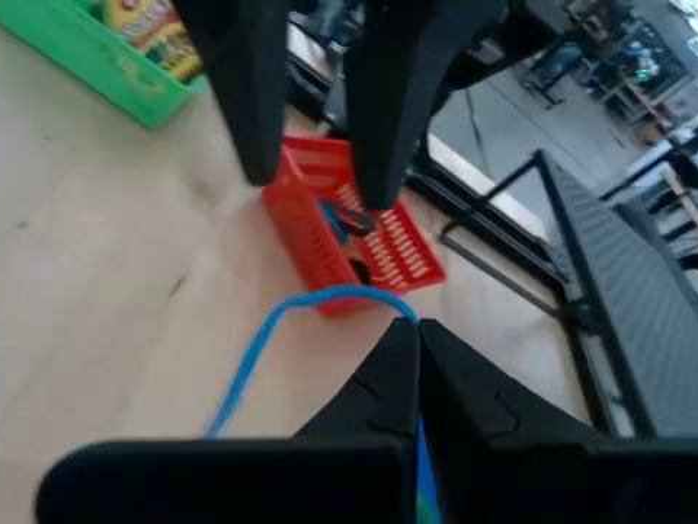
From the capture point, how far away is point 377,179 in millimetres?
145

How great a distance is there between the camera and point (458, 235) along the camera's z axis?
0.594 m

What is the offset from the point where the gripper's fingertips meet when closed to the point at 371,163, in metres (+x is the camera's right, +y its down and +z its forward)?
(-0.010, -0.049, 0.040)

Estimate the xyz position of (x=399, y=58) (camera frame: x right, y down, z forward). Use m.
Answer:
(0.016, -0.064, 0.148)

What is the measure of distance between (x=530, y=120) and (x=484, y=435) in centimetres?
465.7

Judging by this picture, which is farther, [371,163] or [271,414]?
[271,414]

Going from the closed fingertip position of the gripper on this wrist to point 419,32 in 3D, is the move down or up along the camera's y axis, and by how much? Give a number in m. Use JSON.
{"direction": "up", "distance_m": 0.088}

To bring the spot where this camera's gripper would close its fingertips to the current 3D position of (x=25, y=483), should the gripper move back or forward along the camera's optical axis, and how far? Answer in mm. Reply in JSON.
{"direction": "forward", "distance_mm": 101}

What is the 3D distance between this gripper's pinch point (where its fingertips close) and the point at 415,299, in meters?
0.356

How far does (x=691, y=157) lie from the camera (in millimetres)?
3360

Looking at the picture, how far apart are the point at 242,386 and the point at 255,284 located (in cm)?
8.0

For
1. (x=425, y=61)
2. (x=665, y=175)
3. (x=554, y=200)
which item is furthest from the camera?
(x=665, y=175)

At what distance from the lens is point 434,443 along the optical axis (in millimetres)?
86

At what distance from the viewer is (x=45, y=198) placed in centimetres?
28.8

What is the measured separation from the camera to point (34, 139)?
1.004 ft

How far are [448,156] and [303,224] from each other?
416mm

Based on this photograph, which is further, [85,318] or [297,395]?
[297,395]

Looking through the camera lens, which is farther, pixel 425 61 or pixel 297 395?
pixel 297 395

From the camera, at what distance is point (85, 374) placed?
0.247 meters

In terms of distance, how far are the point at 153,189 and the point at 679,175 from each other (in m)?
4.039

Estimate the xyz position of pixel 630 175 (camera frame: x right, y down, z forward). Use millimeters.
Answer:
(2211, -679, 3558)

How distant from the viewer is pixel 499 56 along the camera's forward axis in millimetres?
199

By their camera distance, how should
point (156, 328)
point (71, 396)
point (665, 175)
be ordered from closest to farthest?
point (71, 396) < point (156, 328) < point (665, 175)

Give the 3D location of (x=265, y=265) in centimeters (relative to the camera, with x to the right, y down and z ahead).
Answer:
(-6.3, 0.3, 36.5)

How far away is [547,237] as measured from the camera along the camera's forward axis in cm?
74.1

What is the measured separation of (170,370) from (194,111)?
0.241 meters

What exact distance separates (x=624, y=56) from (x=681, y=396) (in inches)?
200.81
